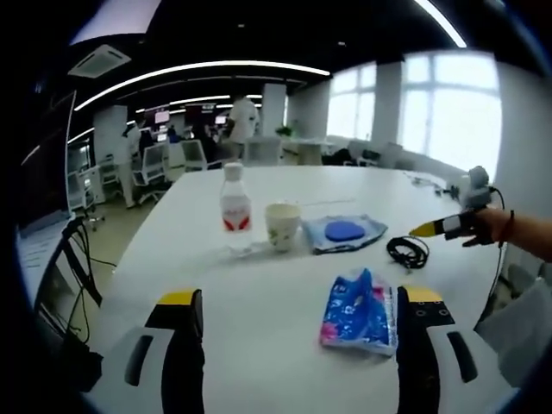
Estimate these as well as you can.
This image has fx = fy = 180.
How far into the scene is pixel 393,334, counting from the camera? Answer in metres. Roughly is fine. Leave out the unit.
0.2
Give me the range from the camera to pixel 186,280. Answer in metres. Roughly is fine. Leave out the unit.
0.3
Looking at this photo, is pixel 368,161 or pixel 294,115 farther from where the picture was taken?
pixel 294,115
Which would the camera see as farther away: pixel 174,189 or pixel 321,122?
pixel 321,122
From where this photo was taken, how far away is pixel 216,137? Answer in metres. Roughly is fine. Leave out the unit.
2.3
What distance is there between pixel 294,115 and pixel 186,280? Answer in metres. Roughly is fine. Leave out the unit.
6.8
